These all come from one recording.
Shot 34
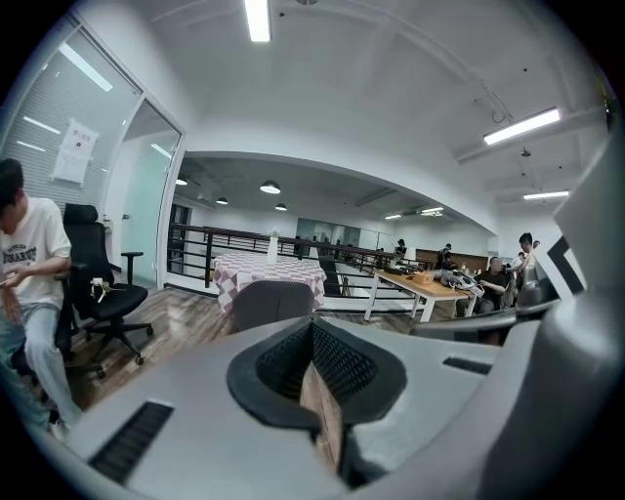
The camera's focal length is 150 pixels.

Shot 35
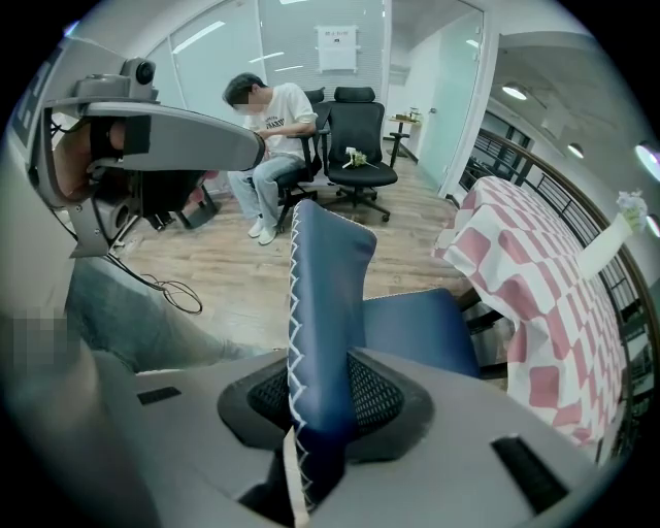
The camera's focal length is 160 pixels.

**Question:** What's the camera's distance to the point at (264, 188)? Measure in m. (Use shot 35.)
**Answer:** 0.91 m

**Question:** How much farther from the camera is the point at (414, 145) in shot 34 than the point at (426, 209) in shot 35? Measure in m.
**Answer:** 0.59 m

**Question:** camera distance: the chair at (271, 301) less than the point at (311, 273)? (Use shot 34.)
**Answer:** yep

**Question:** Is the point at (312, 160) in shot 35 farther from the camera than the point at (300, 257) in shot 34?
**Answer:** nope

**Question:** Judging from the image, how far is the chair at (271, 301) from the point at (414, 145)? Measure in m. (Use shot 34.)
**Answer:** 3.34 m

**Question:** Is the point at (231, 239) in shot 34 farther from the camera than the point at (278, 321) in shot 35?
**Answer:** yep

